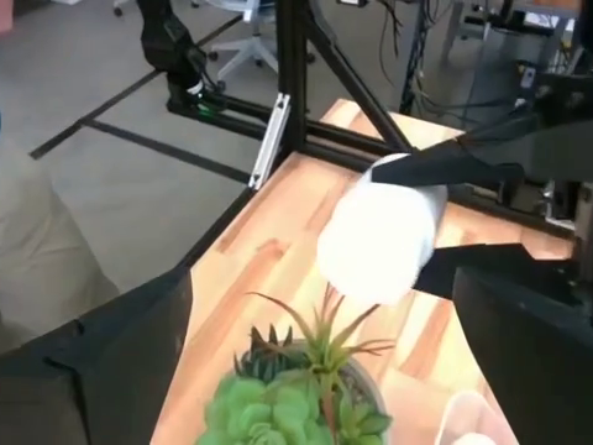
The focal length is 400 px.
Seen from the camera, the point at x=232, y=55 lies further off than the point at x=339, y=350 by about 2.4m.
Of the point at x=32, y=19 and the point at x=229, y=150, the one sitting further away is the point at x=32, y=19.
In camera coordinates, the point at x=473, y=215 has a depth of 0.6m.
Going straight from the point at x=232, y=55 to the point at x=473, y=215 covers 2.5m.
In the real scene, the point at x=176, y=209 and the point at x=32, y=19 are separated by 2.6m, point to point.
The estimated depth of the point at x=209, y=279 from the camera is 0.5m.
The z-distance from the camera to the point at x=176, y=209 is 1.7m.
